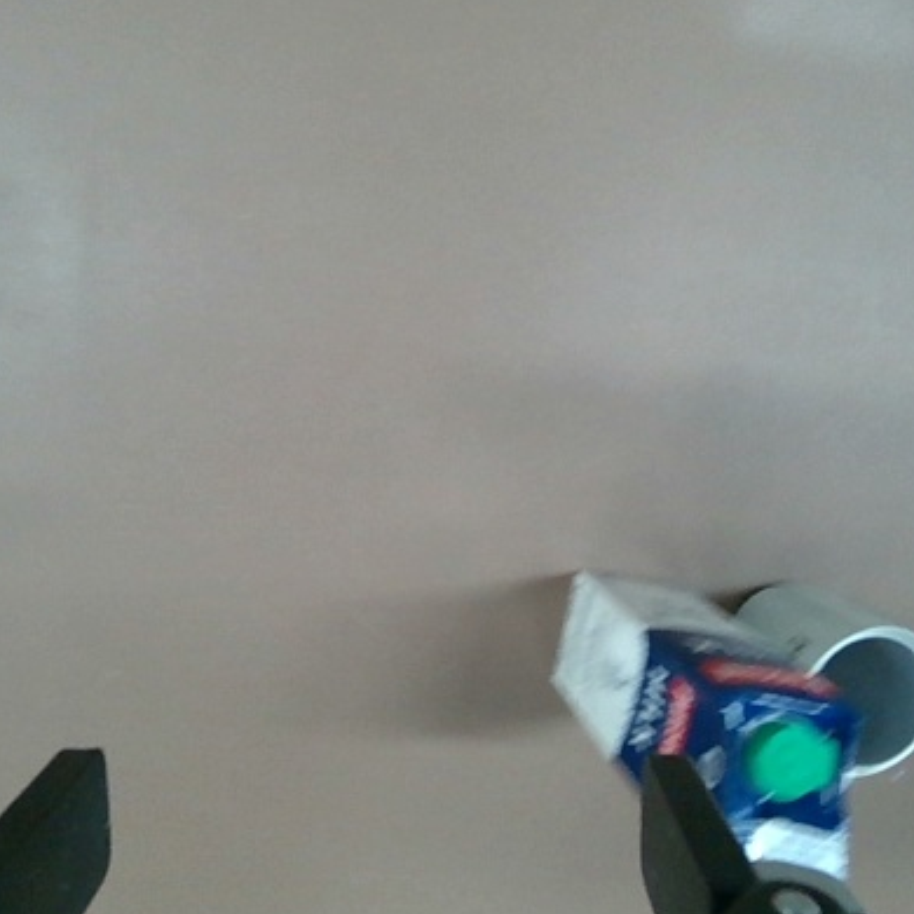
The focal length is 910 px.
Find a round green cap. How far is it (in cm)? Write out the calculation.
Position in the image: (790, 760)
Edge pixels: (746, 761), (837, 761)
Span in pixels = 837 - 746 = 91 px
Physical span: about 3.8 cm
Depth = focal length * physical span / span in pixels = 910 * 3.8 / 91 = 38.0 cm
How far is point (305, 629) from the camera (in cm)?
53.8
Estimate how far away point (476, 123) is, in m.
0.504
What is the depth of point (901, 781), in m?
0.609
